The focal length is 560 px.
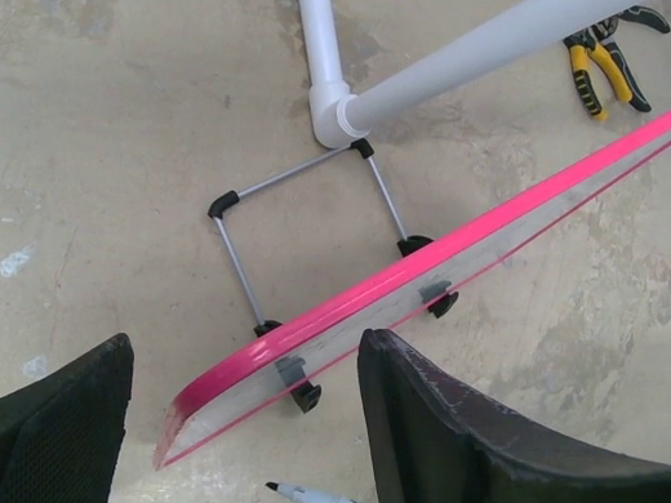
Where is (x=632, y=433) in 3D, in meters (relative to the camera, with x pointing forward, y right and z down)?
(0.631, 0.321, 0.198)

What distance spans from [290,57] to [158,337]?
24.7cm

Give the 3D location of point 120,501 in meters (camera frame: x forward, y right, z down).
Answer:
(0.361, -0.145, 0.168)

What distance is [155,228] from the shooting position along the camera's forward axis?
15.20 inches

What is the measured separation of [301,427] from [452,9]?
41.3 cm

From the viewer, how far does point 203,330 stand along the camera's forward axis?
0.399 meters

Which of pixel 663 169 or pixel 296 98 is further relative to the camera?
pixel 663 169

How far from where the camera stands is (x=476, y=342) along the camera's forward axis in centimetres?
52.8

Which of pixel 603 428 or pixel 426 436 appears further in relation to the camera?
pixel 603 428

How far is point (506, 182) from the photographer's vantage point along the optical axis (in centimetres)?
56.3

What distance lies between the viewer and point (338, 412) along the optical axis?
0.450 m

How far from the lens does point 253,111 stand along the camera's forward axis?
1.415 ft

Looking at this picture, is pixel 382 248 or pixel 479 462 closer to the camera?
pixel 479 462

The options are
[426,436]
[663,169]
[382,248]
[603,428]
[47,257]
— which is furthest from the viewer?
[663,169]

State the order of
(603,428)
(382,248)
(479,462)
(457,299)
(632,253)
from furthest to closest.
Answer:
(632,253)
(603,428)
(457,299)
(382,248)
(479,462)

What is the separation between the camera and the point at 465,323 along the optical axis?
20.62 inches

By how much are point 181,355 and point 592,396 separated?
441mm

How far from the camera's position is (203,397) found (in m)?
0.134

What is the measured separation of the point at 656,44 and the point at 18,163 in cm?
72.8

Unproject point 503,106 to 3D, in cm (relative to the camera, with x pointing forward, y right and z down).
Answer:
(56.9, 16.7, -14.5)

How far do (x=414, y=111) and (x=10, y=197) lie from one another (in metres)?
0.343

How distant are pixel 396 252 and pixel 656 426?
15.62 inches

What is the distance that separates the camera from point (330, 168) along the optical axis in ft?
1.516
